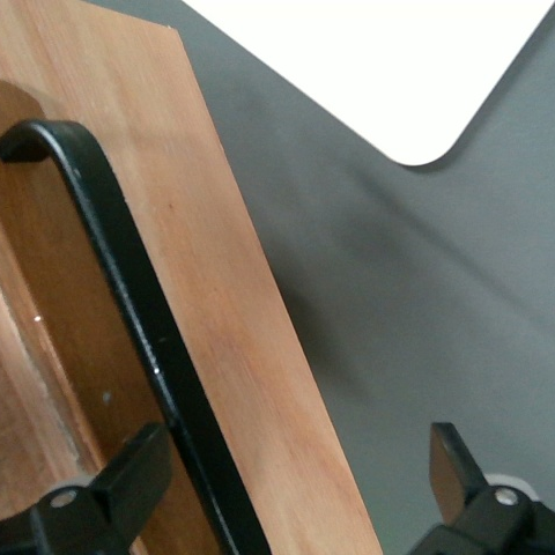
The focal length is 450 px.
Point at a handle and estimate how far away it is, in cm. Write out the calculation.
Position in the image: (142, 334)
Opposite edges: (30, 119), (257, 517)
Apparent size = √((257 − 30)² + (517 − 119)²) = 458 px
True size ≈ 14.1 cm
Depth = focal length × true size / apparent size = 450 × 14.1 / 458 = 13.9 cm
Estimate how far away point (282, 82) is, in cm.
38.4
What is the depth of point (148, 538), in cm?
15.2
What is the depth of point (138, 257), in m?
0.136
